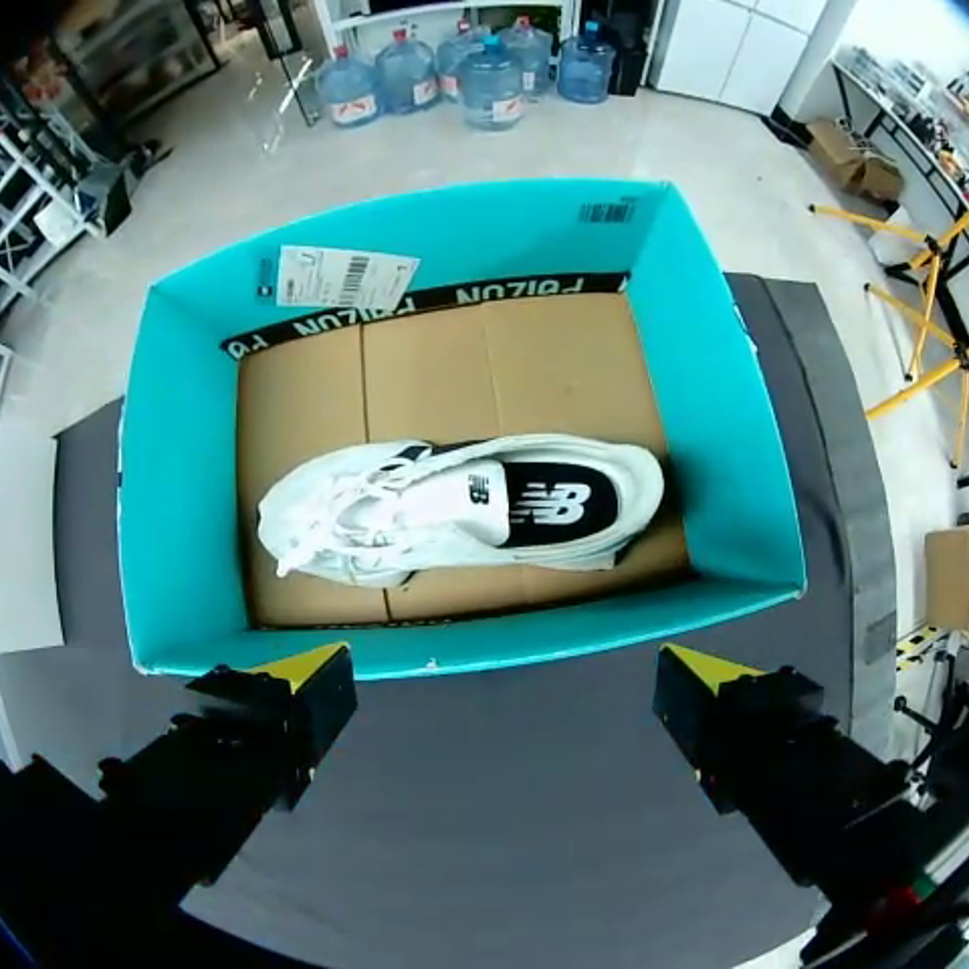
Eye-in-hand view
**Question:** Teleop here, how wide is the white shoe at x=445, y=509 so I can set the jaws (inches)?
**Answer:** 2.9 inches or so.

**Question:** What's the camera depth reading for the white paper label at x=336, y=275 (inches)?
**Answer:** The white paper label at x=336, y=275 sits about 11.0 inches away.

